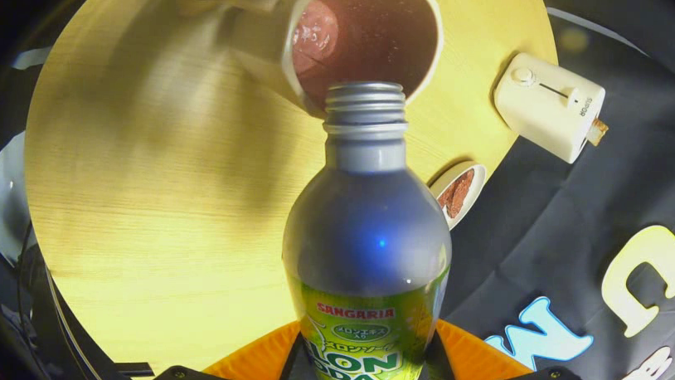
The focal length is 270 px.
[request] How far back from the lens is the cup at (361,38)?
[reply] Roughly 168 mm.
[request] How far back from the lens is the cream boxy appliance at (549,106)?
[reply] Roughly 286 mm.
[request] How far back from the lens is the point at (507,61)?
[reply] Roughly 339 mm.
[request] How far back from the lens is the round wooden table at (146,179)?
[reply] Roughly 188 mm.
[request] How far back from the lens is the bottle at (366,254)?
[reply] Roughly 77 mm.
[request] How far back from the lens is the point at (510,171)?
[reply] Roughly 631 mm.
